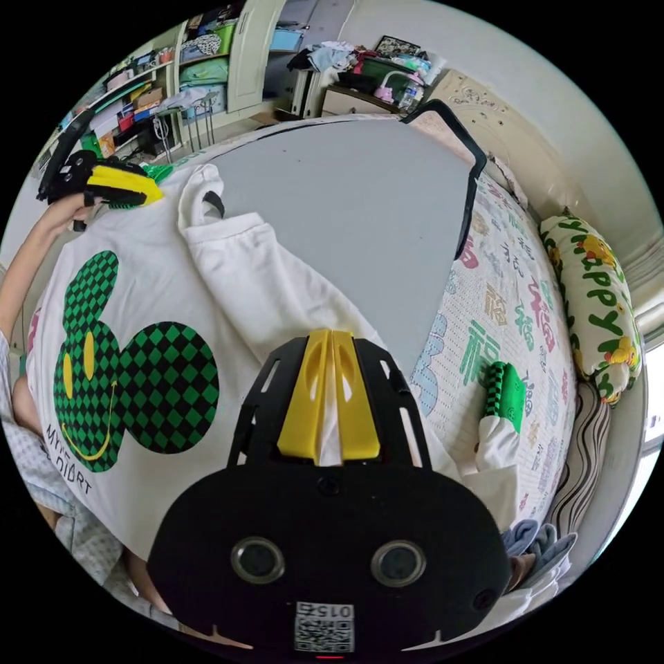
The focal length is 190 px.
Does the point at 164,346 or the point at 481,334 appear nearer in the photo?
the point at 164,346

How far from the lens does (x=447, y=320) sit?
10.24 inches

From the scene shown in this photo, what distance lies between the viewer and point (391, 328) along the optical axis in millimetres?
214

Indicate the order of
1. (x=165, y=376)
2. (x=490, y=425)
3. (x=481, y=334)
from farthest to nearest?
(x=481, y=334) > (x=490, y=425) > (x=165, y=376)

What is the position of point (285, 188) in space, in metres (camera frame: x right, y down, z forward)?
(-0.067, -0.212, 0.231)

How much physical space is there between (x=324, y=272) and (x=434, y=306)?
0.514ft

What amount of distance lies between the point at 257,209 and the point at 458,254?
34.9 cm

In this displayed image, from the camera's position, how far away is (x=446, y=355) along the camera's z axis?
0.243 m

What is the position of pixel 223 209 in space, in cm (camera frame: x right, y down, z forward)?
(-13.7, -15.7, 19.3)

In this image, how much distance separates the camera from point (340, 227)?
23.4 centimetres

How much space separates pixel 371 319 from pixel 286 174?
0.265 meters

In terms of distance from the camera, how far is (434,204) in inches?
13.08

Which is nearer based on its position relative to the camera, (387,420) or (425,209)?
(387,420)

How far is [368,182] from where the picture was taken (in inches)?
11.41

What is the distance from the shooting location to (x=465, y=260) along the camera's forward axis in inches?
12.57

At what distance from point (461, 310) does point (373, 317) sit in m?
0.176

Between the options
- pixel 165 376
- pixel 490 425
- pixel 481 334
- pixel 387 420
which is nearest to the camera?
pixel 387 420

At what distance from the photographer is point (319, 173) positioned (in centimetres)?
26.1

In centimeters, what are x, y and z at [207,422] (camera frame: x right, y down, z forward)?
(-10.8, 7.6, 14.0)

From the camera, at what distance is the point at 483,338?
0.892 ft

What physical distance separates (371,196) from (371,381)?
32.3cm

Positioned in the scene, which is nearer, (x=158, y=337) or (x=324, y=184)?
(x=158, y=337)

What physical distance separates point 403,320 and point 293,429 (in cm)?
19.3
